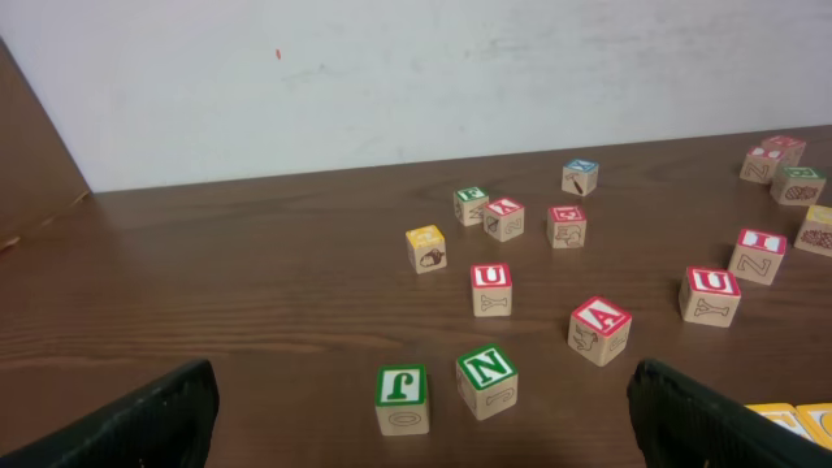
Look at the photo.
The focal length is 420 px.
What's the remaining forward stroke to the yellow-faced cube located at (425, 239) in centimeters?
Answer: 27.6
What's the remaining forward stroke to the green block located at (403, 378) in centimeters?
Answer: 12.5
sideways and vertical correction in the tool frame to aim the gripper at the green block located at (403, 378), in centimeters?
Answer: 0.9 to the left, then 12.3 down
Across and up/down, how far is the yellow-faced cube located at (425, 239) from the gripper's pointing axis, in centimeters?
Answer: 0.6 to the right, then 10.3 down
